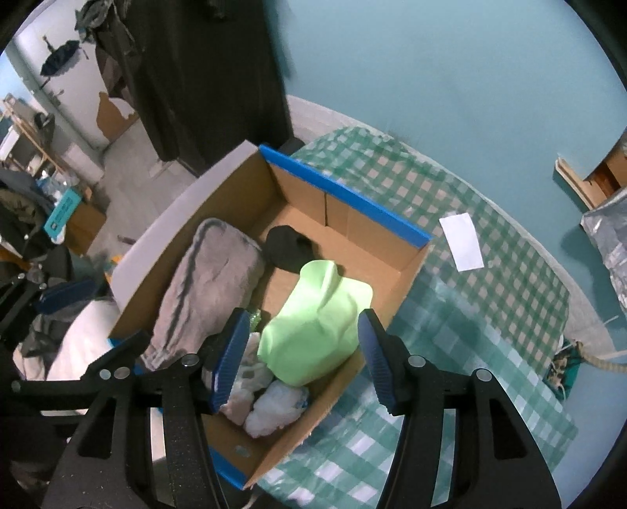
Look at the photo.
The z-distance from the camera to the green-checked counter at pixel (490, 313) is 55.6 centimeters.
A string stretched from the surface at (475, 325) to the surface at (318, 398) would measure 23.7 centimeters.
Looking at the surface at (318, 398) and the surface at (430, 202), the camera sits closer to the surface at (318, 398).
The distance from the camera to the green cloth at pixel (316, 329) comes out to 25.9 centimeters.
Relative to the camera, the white bundles at pixel (274, 403) sit at a depth of 22.8 centimeters.
The z-distance from the camera to the surface at (489, 307) is 56.4 centimeters.
